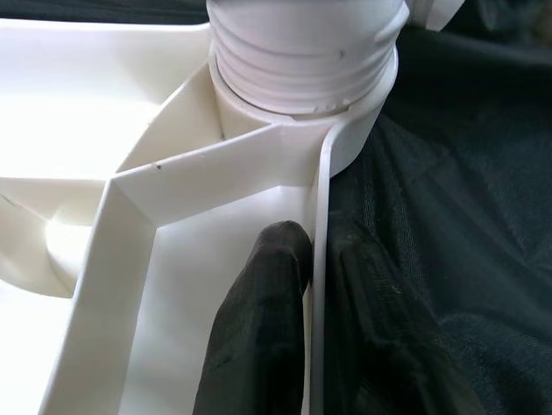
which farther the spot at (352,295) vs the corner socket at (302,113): The corner socket at (302,113)
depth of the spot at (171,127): 12.3 centimetres
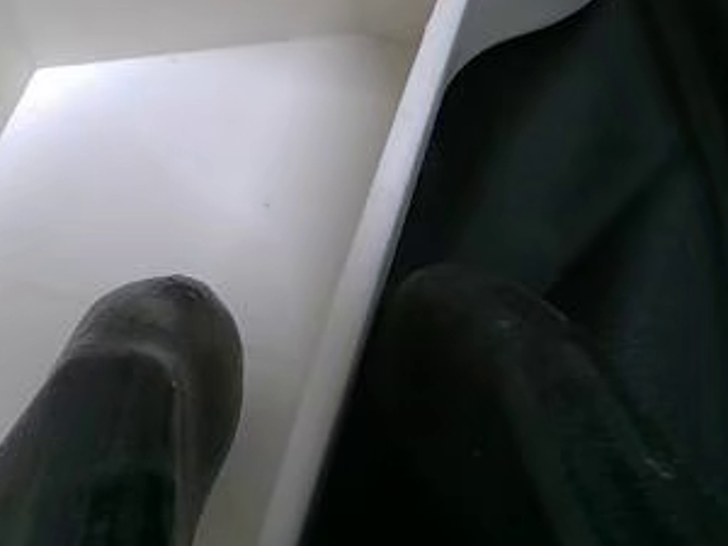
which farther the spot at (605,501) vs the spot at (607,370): The spot at (607,370)
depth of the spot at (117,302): 10.2 centimetres
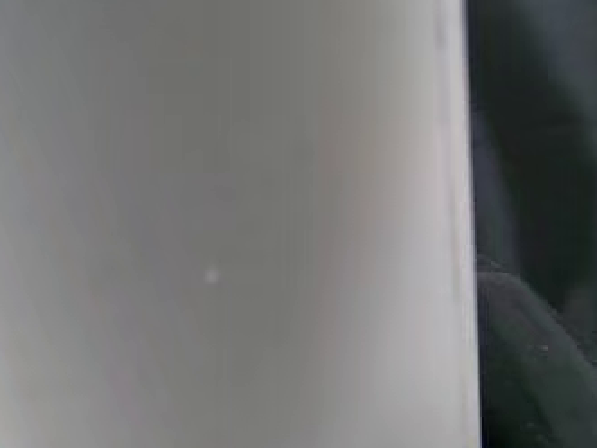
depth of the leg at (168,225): 5.7 centimetres
